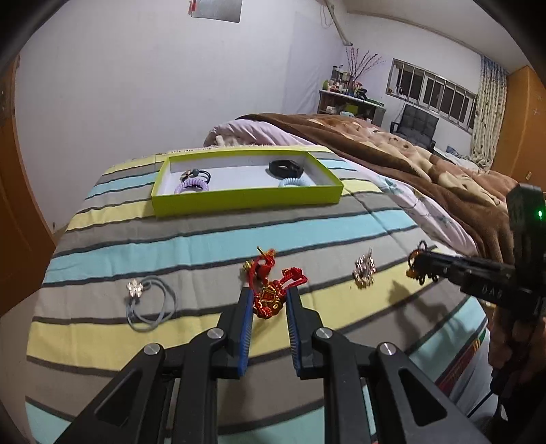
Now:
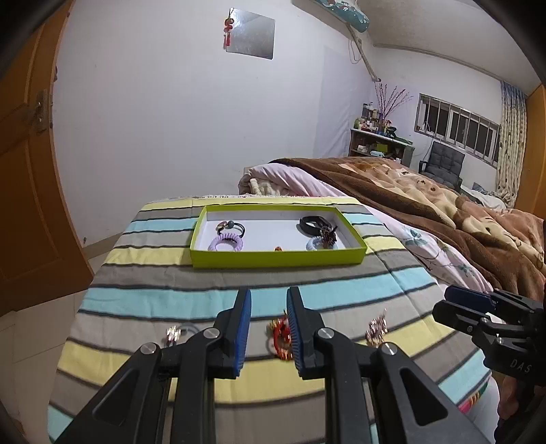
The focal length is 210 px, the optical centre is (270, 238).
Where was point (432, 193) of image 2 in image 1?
[406, 149]
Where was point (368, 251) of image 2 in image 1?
[343, 192]
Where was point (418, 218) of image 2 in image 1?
[392, 170]
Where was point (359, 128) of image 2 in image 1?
[328, 89]
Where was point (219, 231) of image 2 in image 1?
[183, 179]
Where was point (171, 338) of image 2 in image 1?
[134, 294]
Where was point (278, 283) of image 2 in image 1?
[250, 224]
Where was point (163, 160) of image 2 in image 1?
[127, 130]
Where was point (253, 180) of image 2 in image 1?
[218, 137]
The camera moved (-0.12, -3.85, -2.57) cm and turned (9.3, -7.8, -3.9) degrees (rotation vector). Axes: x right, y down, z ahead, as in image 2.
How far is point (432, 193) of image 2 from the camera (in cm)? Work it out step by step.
Match in image 1: (406, 149)
Lens distortion: too large to triangulate
Depth by eye ≈ 84.8 cm
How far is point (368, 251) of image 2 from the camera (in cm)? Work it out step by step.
Match in image 1: (343, 192)
Lens distortion: too large to triangulate
Depth by eye ≈ 36.9 cm
